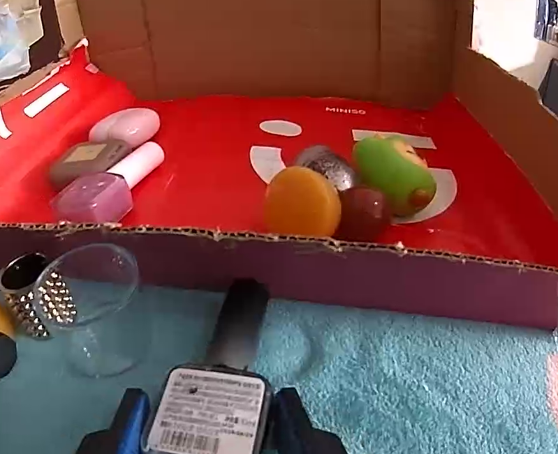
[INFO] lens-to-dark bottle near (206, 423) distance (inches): 3.8
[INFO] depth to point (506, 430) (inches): 4.3
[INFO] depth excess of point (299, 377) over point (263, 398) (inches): 1.0
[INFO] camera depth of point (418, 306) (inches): 5.8
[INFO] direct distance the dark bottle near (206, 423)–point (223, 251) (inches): 2.2
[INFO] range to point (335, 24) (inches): 12.3
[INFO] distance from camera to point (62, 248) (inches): 5.4
